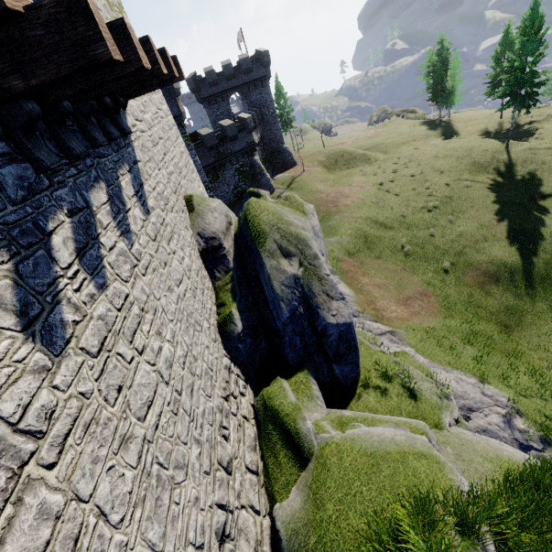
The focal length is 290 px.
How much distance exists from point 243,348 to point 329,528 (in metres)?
5.13

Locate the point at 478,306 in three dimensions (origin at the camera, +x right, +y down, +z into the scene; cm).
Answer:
(1567, 231, 2259)

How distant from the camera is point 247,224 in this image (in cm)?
1062

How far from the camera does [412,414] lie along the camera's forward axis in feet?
33.3

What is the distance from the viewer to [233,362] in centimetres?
943

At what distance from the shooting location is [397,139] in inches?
1914

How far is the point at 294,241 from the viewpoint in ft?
35.2

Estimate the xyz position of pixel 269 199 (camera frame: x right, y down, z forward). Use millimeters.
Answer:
(-292, -3533, 13359)

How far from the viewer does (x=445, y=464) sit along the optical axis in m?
6.27

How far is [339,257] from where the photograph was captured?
77.6 feet

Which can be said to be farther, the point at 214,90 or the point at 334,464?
the point at 214,90

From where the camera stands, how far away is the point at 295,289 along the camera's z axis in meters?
10.2

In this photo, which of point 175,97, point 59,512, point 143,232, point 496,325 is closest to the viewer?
point 59,512

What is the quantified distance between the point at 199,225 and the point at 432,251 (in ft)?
76.1

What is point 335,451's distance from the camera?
7.01 metres

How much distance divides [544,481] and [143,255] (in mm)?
10106

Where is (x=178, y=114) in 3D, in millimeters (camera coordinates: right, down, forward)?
(-8832, -14702, 26566)

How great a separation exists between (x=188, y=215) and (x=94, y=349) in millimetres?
7279

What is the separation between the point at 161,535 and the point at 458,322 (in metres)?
21.9

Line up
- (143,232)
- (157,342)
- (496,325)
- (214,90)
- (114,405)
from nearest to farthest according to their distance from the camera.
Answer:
(114,405), (157,342), (143,232), (496,325), (214,90)

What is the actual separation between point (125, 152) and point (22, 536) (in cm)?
687

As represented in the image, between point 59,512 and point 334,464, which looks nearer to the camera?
point 59,512

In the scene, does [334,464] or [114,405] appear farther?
[334,464]
